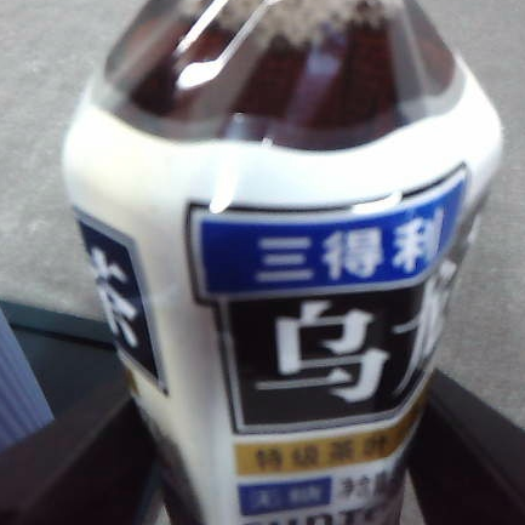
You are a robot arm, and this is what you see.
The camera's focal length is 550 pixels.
What distance is the bottle from the robot's fingertips? Reply in plain English. The bottle sits 7.7 cm from the gripper's fingertips.
